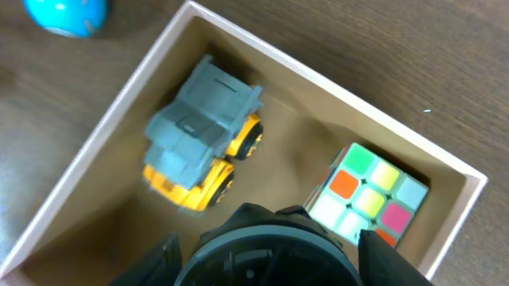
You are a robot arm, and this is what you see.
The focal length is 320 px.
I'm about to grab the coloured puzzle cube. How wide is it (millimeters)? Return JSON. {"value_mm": 58}
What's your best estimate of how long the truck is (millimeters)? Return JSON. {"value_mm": 96}
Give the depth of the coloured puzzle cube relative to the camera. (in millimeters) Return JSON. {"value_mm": 204}
